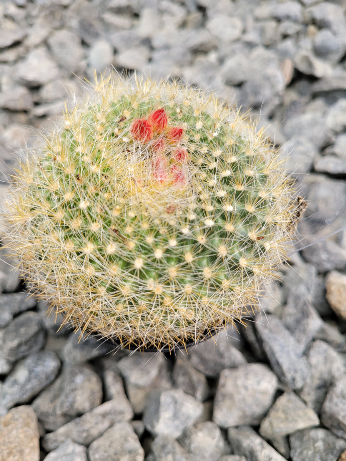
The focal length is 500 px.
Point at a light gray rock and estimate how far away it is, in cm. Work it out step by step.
Position in the image: (90, 423)
Endpoints: (43, 445), (129, 405)
Span in pixels = sqrt((129 - 43)**2 + (445 - 405)**2) = 95 px
Physical span ~ 3.7 cm
Distance from the camera = focal length * physical span / span in pixels = 500 * 3.7 / 95 = 19.5 cm
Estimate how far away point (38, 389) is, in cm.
20.1
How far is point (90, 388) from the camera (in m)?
0.198
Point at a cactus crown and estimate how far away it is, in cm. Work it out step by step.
Position in the image: (150, 213)
Endpoints: (11, 226), (293, 201)
Span in pixels = sqrt((293 - 11)**2 + (226 - 201)**2) = 283 px
Physical span ~ 9.6 cm
Distance from the camera = focal length * physical span / span in pixels = 500 * 9.6 / 283 = 17.0 cm
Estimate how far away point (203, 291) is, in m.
0.163
